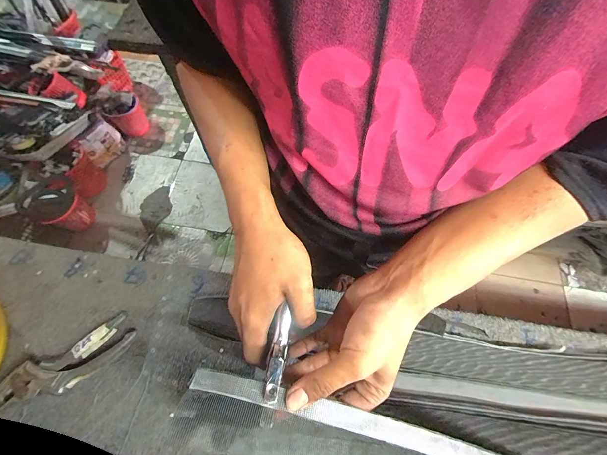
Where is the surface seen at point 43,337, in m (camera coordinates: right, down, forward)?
(-0.386, 0.163, 0.431)

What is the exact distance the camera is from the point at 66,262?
0.477 metres

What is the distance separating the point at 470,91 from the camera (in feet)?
0.607

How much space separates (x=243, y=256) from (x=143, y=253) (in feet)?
4.461

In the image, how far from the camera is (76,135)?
4.641 ft

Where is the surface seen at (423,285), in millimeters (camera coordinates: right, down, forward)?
(105, 50, 256)

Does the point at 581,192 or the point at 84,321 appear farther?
the point at 84,321

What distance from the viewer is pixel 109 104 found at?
1.551m

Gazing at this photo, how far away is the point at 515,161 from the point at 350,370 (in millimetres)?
208

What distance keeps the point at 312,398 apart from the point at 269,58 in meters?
0.268

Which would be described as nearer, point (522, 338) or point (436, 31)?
point (436, 31)

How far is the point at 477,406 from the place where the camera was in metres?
0.362

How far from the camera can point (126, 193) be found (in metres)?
1.547

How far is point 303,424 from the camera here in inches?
9.87

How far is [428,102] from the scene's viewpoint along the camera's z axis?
20.1cm

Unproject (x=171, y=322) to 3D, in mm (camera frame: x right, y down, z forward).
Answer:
(-197, 142, 437)

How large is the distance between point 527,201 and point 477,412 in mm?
261

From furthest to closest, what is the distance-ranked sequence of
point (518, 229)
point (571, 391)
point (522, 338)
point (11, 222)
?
point (11, 222)
point (522, 338)
point (571, 391)
point (518, 229)

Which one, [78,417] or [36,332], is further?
[36,332]

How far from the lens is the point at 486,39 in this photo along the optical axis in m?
0.160

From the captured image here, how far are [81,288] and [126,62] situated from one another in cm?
197.4

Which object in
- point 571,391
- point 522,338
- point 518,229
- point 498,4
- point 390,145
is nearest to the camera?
point 498,4

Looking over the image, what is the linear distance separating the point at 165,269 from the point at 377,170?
0.379m
